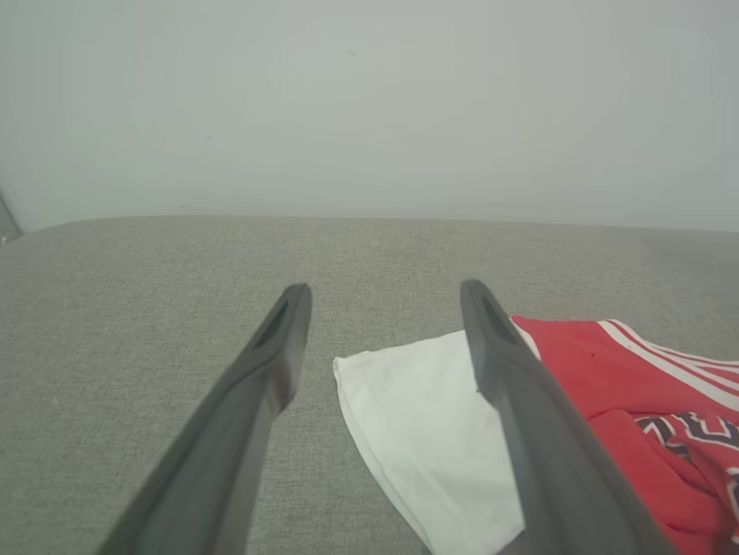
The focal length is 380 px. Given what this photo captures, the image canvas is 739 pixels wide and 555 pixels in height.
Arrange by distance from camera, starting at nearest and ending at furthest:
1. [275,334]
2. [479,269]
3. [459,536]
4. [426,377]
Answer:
[275,334], [459,536], [426,377], [479,269]

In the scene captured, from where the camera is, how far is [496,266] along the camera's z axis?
0.354 meters

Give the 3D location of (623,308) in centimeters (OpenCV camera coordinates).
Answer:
(21.6, 2.7, 30.2)

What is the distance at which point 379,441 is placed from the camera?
0.212m

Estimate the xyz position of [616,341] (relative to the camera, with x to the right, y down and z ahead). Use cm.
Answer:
(17.8, 4.6, 25.7)

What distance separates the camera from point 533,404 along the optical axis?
65 mm

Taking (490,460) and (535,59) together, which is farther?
(535,59)

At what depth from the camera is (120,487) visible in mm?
197

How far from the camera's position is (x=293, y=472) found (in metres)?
0.200

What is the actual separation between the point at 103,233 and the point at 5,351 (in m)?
0.182

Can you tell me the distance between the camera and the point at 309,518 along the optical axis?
0.604ft

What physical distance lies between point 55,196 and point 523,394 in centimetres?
75.6

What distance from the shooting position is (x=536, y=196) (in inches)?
23.64

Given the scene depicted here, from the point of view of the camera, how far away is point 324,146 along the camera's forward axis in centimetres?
55.7

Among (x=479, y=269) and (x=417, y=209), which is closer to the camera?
(x=479, y=269)

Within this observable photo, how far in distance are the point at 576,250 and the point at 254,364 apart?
1.299ft

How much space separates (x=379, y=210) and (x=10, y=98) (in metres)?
0.526

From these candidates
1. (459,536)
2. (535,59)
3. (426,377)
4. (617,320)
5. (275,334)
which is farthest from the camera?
(535,59)

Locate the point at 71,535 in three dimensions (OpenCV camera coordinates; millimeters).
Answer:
(-137, 119, 181)

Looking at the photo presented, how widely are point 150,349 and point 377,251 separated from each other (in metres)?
0.202

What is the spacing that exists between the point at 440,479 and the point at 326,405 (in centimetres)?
7.7

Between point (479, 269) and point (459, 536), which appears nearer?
point (459, 536)

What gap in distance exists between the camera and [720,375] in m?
0.237
